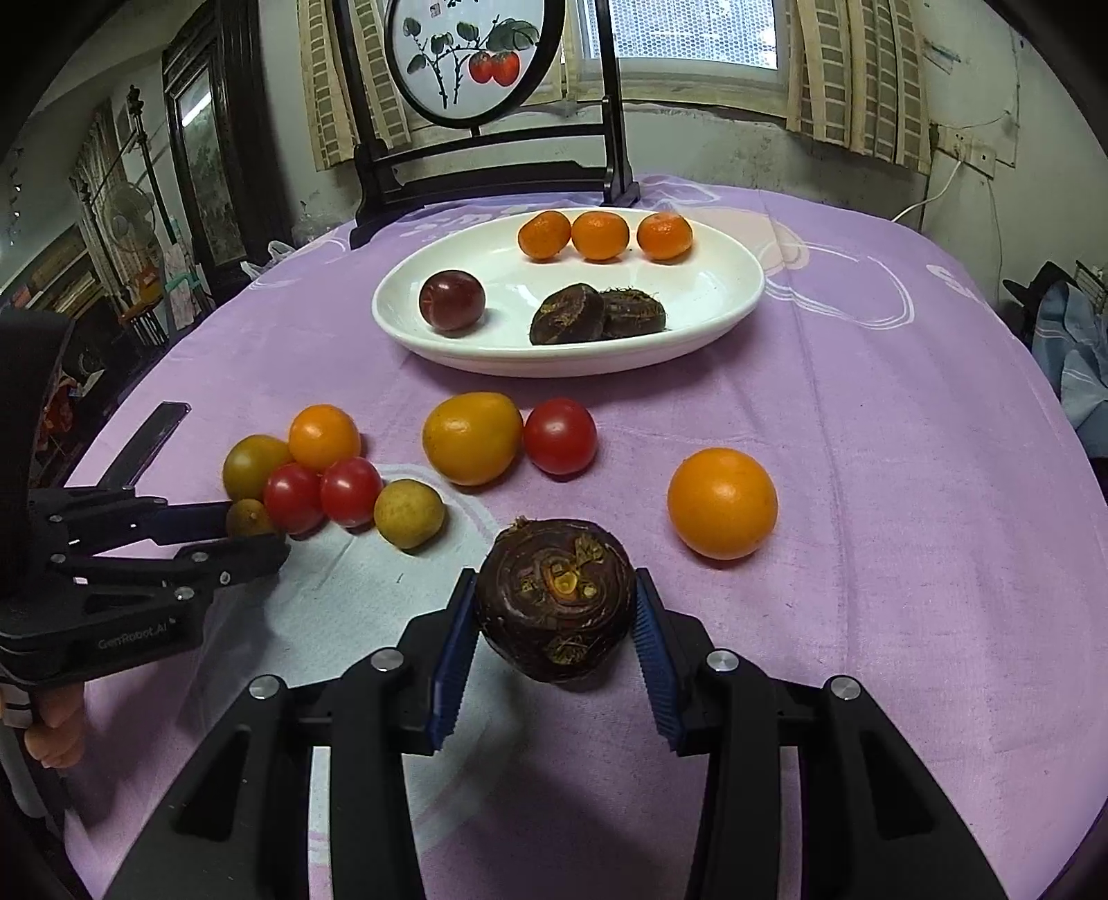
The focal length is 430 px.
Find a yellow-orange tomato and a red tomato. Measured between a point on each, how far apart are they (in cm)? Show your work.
Yellow-orange tomato: pixel (473, 447), depth: about 16.0 cm
Red tomato: pixel (559, 437), depth: about 16.4 cm
Difference across the image: about 3.3 cm
Depth difference = 16.4 - 16.0 = 0.4 cm
Total distance = sqrt(difference across the image^2 + depth difference^2) = sqrt(3.3^2 + 0.4^2) = 3.3 cm
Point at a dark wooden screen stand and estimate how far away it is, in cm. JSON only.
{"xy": [485, 174], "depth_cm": 42.9}
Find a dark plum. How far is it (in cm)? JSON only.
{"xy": [452, 300], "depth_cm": 22.5}
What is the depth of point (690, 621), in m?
0.091
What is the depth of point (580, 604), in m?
0.100
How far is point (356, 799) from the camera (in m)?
0.042
